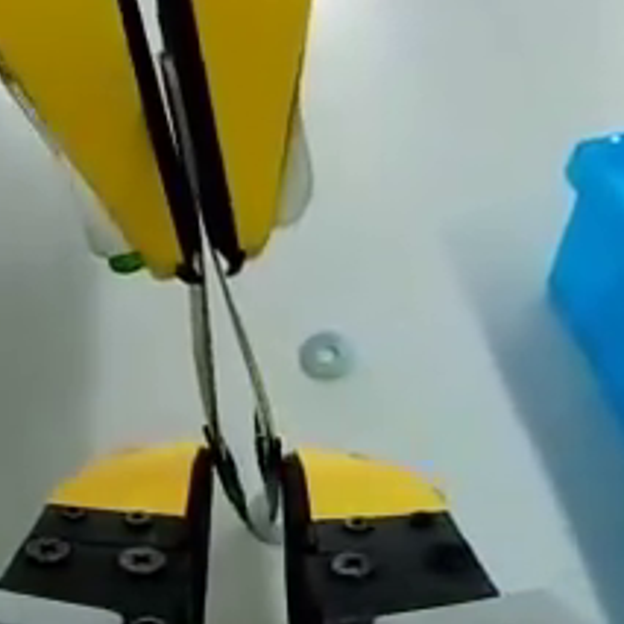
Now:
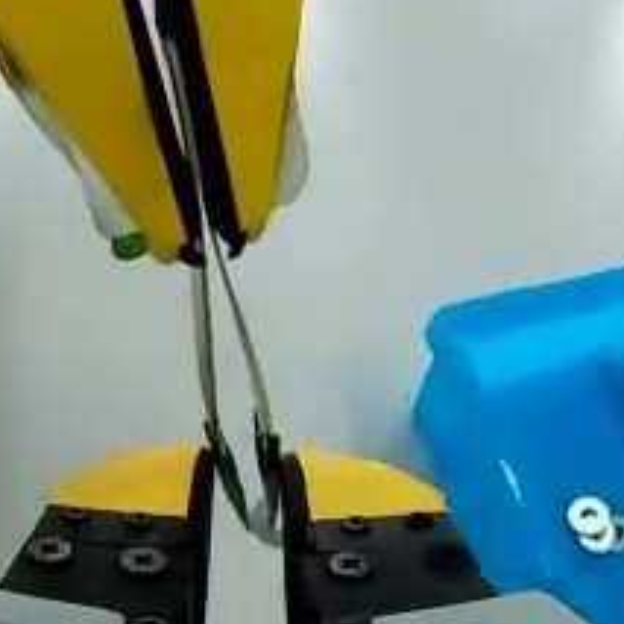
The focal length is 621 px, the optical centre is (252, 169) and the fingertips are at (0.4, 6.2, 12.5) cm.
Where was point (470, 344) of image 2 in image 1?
[617, 180]
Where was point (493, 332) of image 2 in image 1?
out of view
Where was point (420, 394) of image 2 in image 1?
[558, 254]
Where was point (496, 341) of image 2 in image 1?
out of view
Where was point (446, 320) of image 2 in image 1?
[590, 153]
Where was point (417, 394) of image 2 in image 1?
[555, 255]
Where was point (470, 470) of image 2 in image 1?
out of view
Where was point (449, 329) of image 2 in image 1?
[594, 162]
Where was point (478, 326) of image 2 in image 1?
[623, 162]
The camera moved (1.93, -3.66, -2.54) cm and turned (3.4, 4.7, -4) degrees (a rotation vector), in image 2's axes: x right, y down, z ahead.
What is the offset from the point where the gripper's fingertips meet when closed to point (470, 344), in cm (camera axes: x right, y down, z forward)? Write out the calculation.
Same point in image 1: (617, 180)
Lens distortion: too large to triangulate
Depth ≈ 20.2 cm
Right of the camera ≈ 7.6 cm
Down from the camera ≈ 6.1 cm
From the fingertips = (right, down, depth) − fingertips = (7.6, 6.1, 20.2) − (0.4, 6.2, 12.5) = (7.2, -0.1, 7.7) cm
Between the fingers? no
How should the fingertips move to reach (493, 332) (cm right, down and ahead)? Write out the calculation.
Same point in image 1: out of view, so can't triangulate
Depth ≈ 20.2 cm
Right of the camera ≈ 8.5 cm
Down from the camera ≈ 5.7 cm
From the fingertips = (right, down, depth) − fingertips = (8.5, 5.7, 20.2) − (0.4, 6.2, 12.5) = (8.1, -0.5, 7.7) cm
Between the fingers? no
